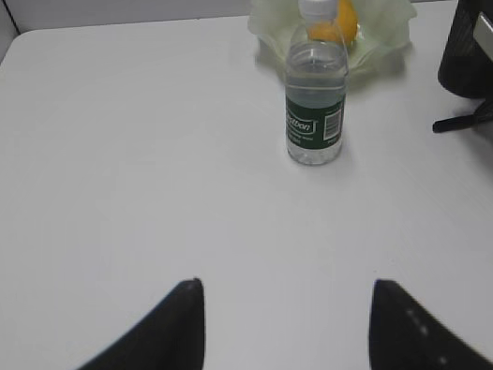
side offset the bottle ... 0.030 m right
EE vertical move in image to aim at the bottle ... up
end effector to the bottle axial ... 0.313 m
